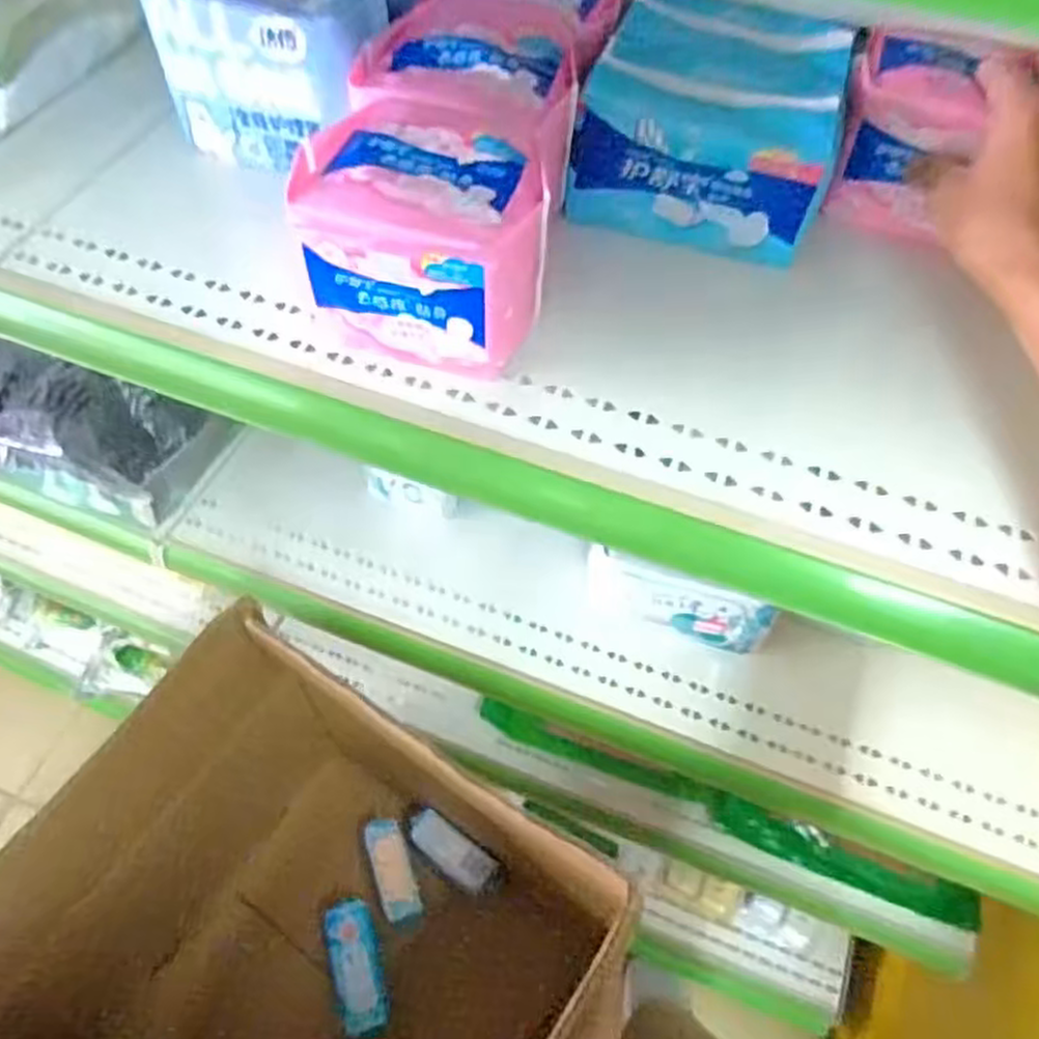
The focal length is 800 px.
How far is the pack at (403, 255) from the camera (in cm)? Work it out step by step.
Edges: (417, 101), (417, 364)
True size ≈ 14.6 cm
Size in the image = 364 − 101 = 263 px
Distance from the camera = focal length × true size / size in the image = 800 × 14.6 / 263 = 44.4 cm
